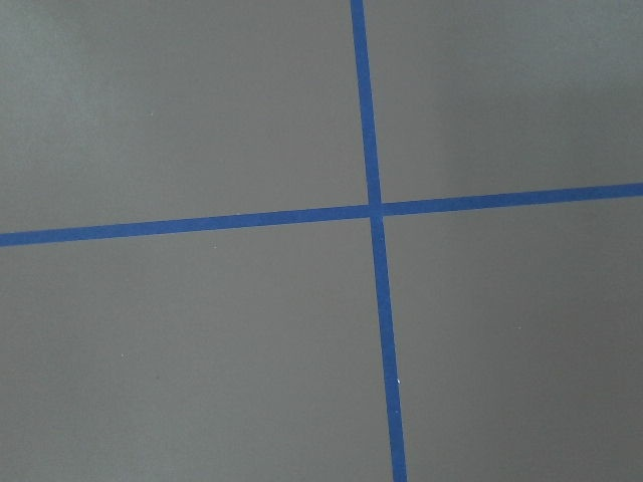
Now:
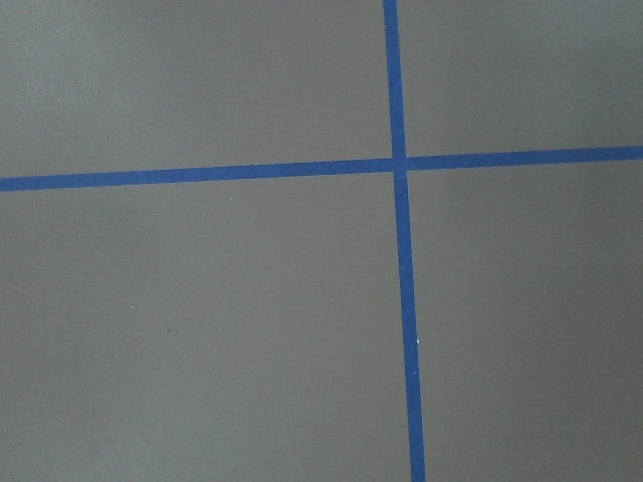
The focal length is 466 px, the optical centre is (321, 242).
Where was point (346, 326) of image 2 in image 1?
[328, 368]
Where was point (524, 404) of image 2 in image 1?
[504, 439]
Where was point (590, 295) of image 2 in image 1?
[563, 331]
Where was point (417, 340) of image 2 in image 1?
[398, 380]
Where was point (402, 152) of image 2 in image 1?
[377, 198]
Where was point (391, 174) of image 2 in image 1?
[367, 219]
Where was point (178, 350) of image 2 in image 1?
[167, 397]
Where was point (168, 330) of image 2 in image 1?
[157, 377]
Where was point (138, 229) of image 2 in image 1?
[126, 279]
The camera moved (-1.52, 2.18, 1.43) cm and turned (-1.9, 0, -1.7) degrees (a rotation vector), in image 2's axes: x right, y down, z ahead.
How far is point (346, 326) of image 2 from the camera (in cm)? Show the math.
In image 1: (328, 368)
Lens distortion: small
Without the rotation = (328, 368) rotated by (1.9, 0, 1.7) degrees = (324, 352)
Shift in y = 352 − 326 = 26 px
Pixels from centre = 352 − 242 = 110 px
Depth = (focal length × move down − pixels from centre × move ahead) / shift = (466 × 2.18 − 110 × 1.43) / 26 = (1015.88 − 157.3) / 26 = 858.58 / 26 = 33.0 cm
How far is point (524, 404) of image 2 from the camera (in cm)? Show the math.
In image 1: (504, 439)
Lens distortion: small
Without the rotation = (504, 439) rotated by (1.9, 0, 1.7) degrees = (496, 426)
Shift in x = 496 − 524 = -28 px
Pixels from centre = 496 − 321 = 175 px
Depth = (focal length × move right − pixels from centre × move ahead) / shift = (466 × (-1.52) − 175 × 1.43) / (-28) = (-708.32 − 250.25) / (-28) = -958.57 / (-28) = 34.2 cm
